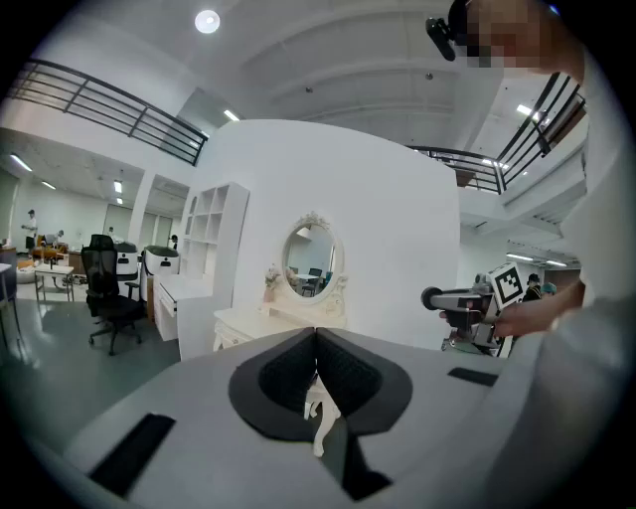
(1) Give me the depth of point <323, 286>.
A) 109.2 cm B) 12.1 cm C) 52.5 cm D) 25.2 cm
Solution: A) 109.2 cm
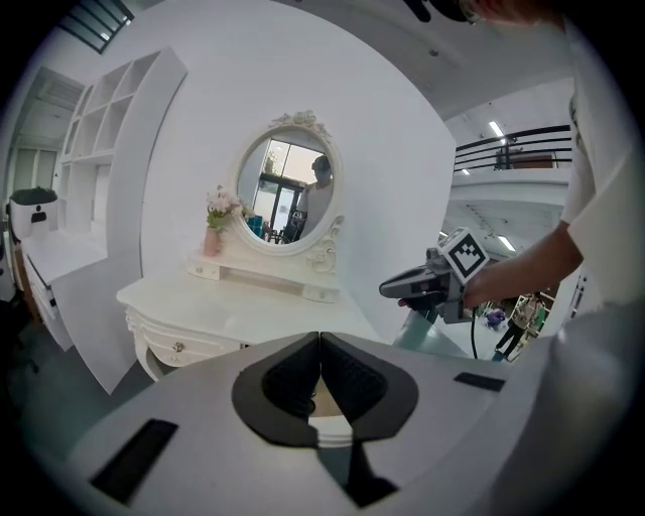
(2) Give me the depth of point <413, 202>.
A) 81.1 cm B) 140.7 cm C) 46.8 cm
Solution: A) 81.1 cm
